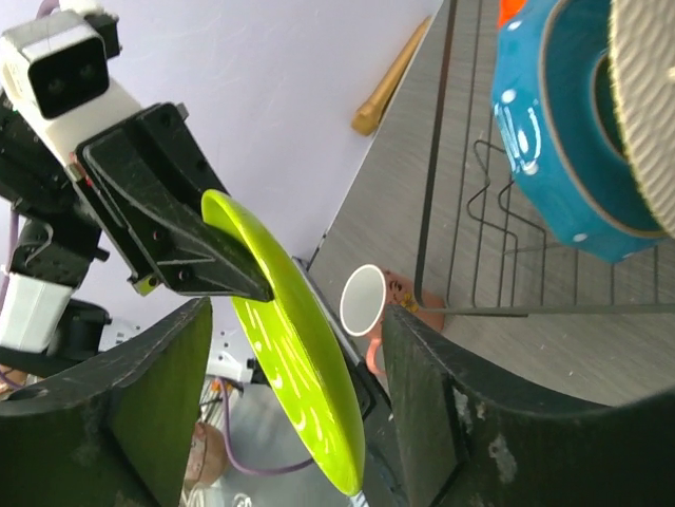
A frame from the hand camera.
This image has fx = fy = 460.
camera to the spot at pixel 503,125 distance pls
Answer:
28.7 centimetres.
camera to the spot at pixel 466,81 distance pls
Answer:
63.5 centimetres.
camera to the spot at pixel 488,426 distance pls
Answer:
6.3 centimetres.
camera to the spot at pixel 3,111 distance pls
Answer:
26.5 centimetres.
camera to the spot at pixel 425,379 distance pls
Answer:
9.3 centimetres.
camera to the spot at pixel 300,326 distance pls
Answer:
15.5 centimetres.
